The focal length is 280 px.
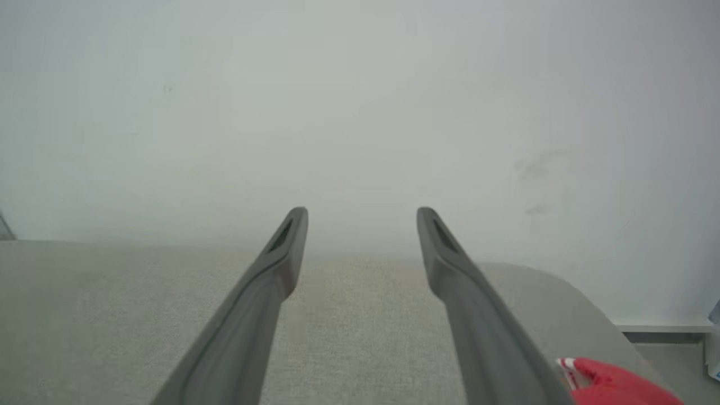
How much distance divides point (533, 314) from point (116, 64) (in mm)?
831

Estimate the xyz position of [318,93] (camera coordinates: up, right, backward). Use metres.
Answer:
(0.198, -0.075, -0.518)

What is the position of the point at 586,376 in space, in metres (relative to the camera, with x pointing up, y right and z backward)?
(-0.163, 0.210, -0.242)

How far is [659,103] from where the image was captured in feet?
1.58

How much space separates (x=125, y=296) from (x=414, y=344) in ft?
1.17

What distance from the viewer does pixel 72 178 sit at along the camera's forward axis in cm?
64.0

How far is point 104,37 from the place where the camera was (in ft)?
1.67

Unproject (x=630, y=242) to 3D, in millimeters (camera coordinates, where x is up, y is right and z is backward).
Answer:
(-96, 603, -588)

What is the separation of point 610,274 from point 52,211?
55.24 inches

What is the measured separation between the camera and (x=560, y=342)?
0.30m

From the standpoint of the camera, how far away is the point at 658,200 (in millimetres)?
548

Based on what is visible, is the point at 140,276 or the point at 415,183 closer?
the point at 140,276

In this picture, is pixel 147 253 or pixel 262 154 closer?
pixel 147 253

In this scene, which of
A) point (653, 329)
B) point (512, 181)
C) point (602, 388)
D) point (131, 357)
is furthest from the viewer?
point (653, 329)

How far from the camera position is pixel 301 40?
48.6 cm

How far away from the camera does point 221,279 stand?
37.6 centimetres

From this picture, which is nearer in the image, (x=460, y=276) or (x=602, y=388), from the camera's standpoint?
(x=460, y=276)

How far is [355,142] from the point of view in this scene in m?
0.55

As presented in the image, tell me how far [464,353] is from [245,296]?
57 mm

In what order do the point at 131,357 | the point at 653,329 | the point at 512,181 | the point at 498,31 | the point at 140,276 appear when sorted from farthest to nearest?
the point at 653,329
the point at 512,181
the point at 498,31
the point at 140,276
the point at 131,357

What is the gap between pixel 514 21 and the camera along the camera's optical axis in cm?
45.1

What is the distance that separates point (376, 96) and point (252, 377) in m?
0.51

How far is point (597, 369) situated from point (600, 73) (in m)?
0.49
